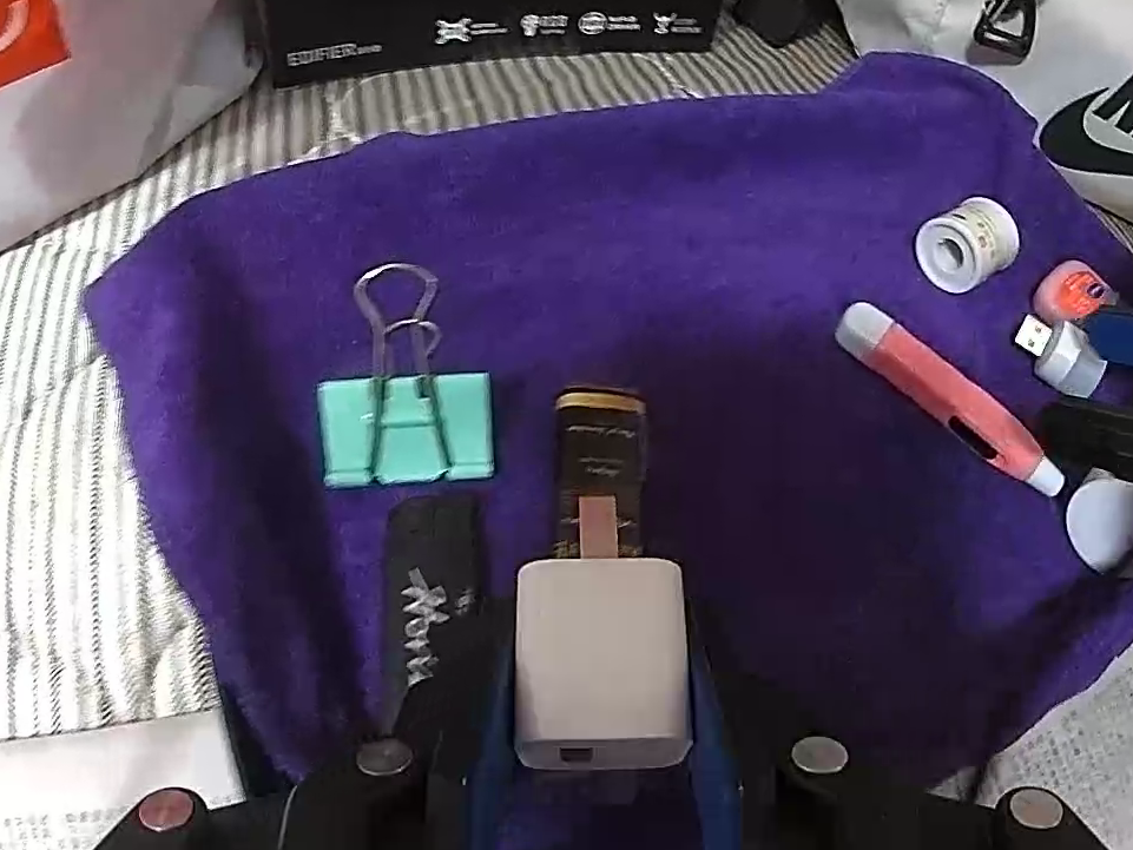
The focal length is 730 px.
> The small white charger block width? (in cm) Just the number.
2.5
> the depth at the purple towel? (in cm) Just the number.
23.4
> Who is nearer to the camera, the binder clip or the small white charger block?
small white charger block
